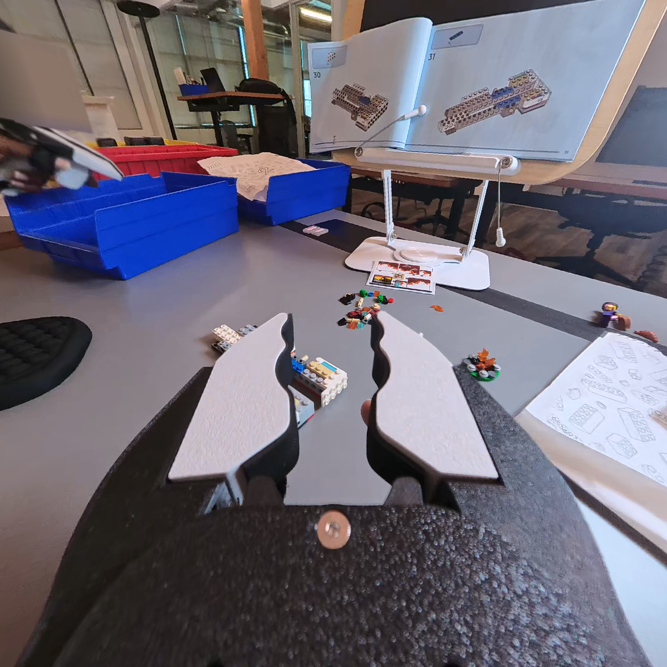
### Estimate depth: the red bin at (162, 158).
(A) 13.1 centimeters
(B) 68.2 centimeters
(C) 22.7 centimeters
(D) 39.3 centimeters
(B)

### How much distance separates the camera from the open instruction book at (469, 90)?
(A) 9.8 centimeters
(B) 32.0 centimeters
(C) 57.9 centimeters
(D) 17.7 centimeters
(B)

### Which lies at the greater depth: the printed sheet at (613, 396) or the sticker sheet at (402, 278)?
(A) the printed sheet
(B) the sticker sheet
(B)

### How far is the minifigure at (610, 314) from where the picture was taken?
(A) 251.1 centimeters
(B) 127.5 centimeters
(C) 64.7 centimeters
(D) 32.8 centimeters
(D)

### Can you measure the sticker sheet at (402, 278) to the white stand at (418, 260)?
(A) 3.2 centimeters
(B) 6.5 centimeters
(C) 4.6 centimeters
(B)

